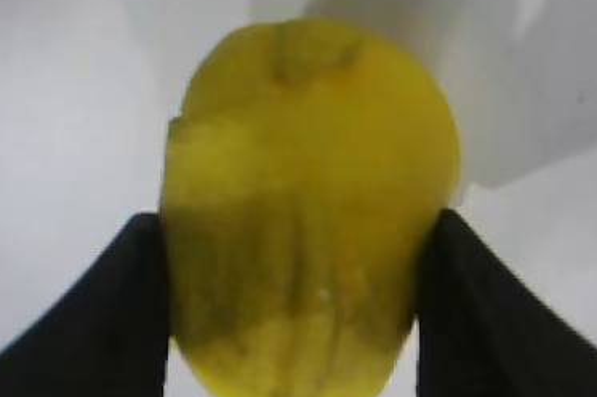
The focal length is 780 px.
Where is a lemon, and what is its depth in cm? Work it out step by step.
Location: (311, 176)
Opposite edges: (164, 183), (414, 262)
Size in the image = √((414 - 164)² + (262 - 183)²) = 262 px
Actual size ≈ 3.7 cm
Distance from the camera = focal length × actual size / size in the image = 780 × 3.7 / 262 = 11.0 cm
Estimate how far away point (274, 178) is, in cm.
10.5
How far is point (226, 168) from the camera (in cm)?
10.8
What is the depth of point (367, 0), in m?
0.138
